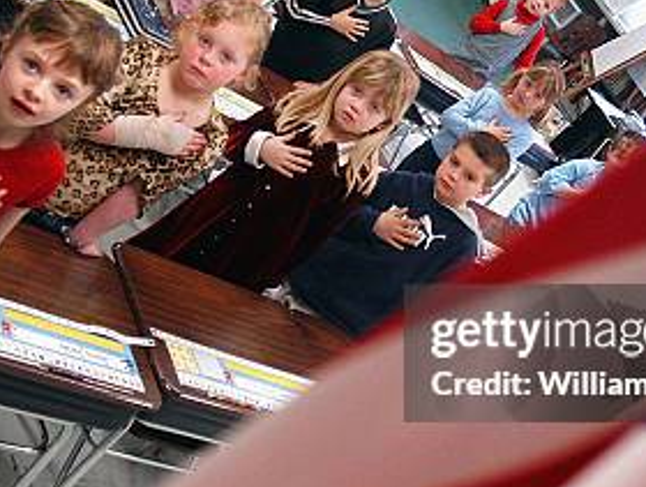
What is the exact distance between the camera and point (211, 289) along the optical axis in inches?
144

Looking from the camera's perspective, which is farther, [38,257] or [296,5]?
[296,5]

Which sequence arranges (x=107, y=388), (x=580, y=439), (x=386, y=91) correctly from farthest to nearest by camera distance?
1. (x=386, y=91)
2. (x=107, y=388)
3. (x=580, y=439)

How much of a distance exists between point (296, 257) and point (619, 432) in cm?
336

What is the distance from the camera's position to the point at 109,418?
2.94 meters

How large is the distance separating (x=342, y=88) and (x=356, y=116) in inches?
4.3

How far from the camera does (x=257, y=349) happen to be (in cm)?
350

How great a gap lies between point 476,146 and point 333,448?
11.5ft

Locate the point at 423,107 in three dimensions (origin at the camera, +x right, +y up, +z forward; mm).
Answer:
(608, 828, 6826)

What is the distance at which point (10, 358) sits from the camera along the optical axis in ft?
8.85

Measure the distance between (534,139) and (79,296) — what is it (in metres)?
4.04

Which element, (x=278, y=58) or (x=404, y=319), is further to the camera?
(x=278, y=58)

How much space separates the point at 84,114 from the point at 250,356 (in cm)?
89

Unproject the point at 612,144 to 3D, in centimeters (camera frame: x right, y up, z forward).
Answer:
(211, 73, 830)

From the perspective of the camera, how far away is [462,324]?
0.67 m

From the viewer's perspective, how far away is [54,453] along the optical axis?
3257mm

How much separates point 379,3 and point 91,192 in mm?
2272

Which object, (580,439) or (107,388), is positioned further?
(107,388)

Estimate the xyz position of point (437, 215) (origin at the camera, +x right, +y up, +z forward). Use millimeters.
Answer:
(423, 105, 4202)

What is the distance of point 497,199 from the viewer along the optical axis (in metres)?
8.36

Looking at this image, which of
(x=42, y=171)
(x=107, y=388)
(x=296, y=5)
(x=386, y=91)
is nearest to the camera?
(x=42, y=171)

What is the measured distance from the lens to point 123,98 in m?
3.26

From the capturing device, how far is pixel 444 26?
10.9m
